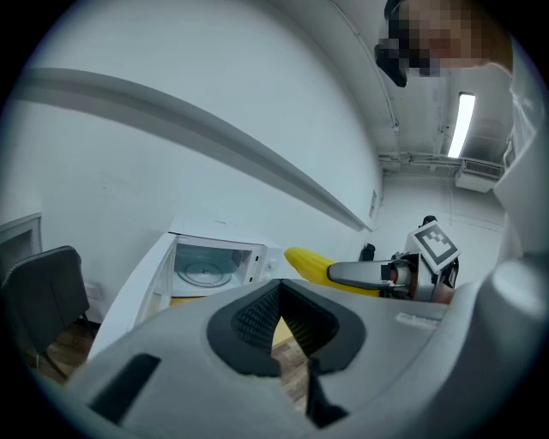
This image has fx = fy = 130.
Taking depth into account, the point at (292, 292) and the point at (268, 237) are 93 centimeters apart.
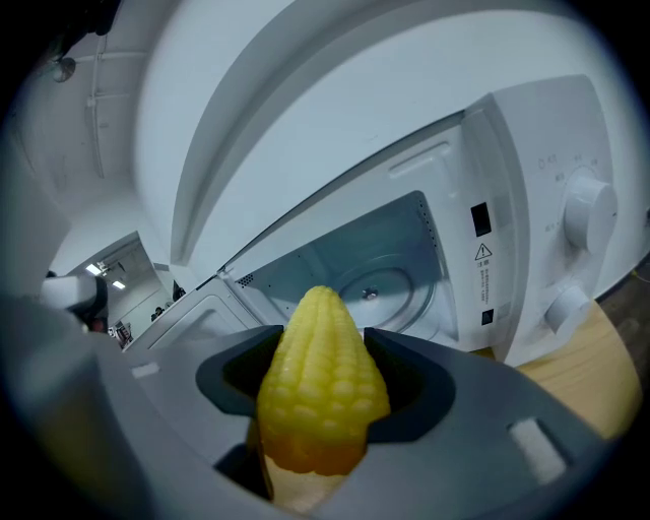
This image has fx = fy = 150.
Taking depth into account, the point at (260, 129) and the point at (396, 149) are 61 centimeters apart.
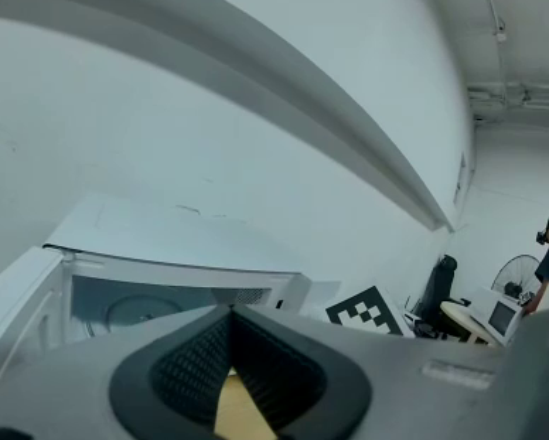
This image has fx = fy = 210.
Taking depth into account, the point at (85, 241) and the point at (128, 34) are 55 centimeters apart.
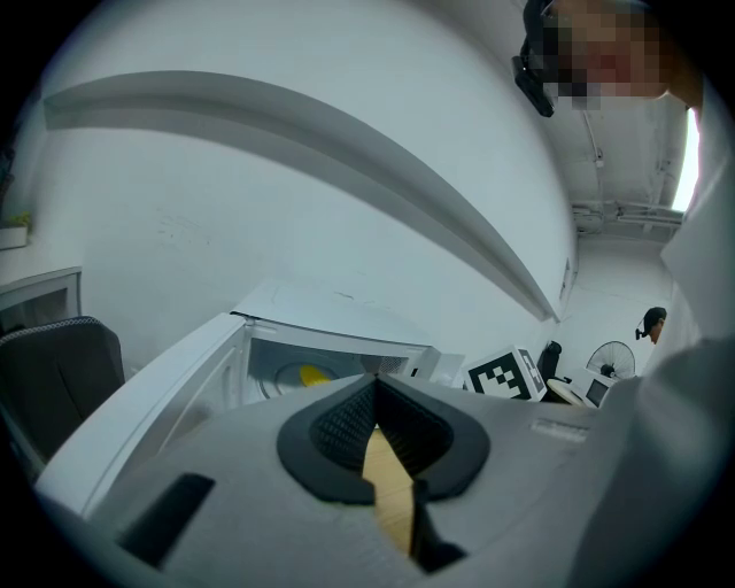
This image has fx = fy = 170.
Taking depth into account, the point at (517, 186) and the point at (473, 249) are 47 centimeters apart.
